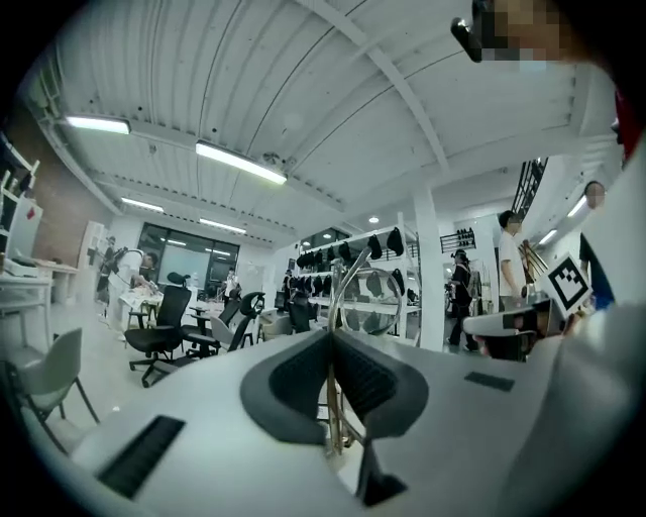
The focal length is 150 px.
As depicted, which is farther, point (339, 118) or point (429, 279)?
point (429, 279)

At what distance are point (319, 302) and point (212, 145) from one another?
240.9 centimetres

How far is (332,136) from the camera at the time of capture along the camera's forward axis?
153.7cm

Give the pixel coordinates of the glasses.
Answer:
(349, 275)

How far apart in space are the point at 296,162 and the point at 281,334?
244.3 centimetres

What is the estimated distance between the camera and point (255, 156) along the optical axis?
181.0cm

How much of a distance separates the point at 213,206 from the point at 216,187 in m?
0.786

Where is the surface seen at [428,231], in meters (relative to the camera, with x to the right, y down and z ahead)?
(1.250, -0.300, 1.661)

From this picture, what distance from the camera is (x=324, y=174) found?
2.176 meters

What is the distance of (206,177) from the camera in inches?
83.02

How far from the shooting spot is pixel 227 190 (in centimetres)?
253.2

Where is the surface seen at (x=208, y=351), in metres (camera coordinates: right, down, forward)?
(-1.050, 0.853, 1.018)

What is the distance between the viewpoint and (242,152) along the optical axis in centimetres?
173.5

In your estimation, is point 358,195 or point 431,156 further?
point 358,195

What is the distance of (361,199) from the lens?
262.3 cm

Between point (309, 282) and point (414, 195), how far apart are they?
2.017 m

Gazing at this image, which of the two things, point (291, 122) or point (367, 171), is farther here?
point (367, 171)

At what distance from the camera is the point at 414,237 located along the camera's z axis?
1.783m
